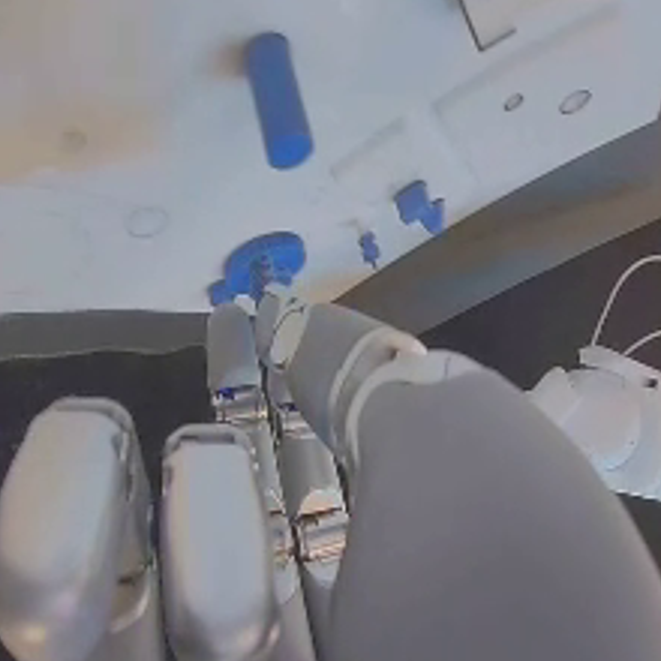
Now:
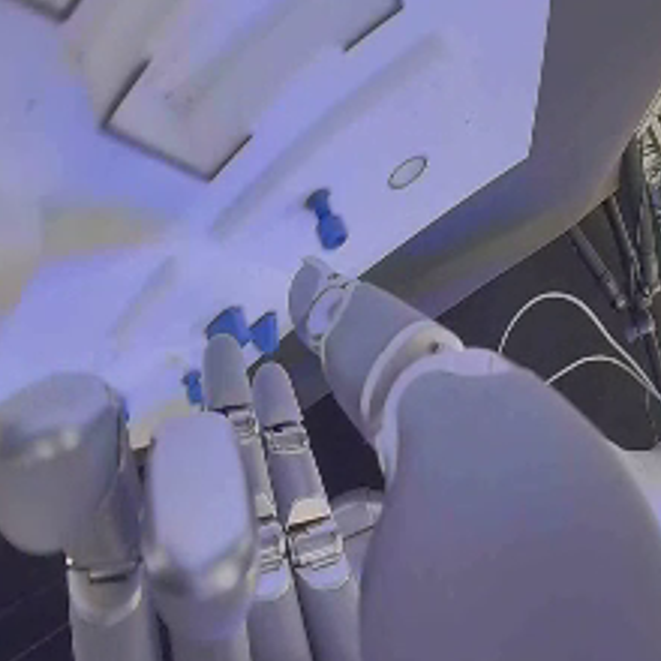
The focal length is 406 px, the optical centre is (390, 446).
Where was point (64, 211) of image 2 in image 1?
[364, 37]
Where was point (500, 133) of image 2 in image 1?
[640, 92]
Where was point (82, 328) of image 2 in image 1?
[317, 150]
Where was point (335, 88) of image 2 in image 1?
[552, 19]
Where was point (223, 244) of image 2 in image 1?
[440, 116]
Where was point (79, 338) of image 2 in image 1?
[310, 158]
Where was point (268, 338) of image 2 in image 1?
[437, 218]
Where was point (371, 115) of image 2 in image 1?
[565, 47]
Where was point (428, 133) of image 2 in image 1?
[594, 75]
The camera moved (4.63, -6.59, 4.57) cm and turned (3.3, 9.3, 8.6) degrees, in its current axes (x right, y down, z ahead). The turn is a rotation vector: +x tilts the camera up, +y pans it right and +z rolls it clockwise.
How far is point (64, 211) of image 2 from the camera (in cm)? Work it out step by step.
Match in image 1: (364, 37)
Lens distortion: too large to triangulate
Depth ~ 9.2 cm
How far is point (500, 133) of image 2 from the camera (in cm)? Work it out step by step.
Match in image 1: (640, 92)
Lens distortion: too large to triangulate
Depth ~ 20.7 cm
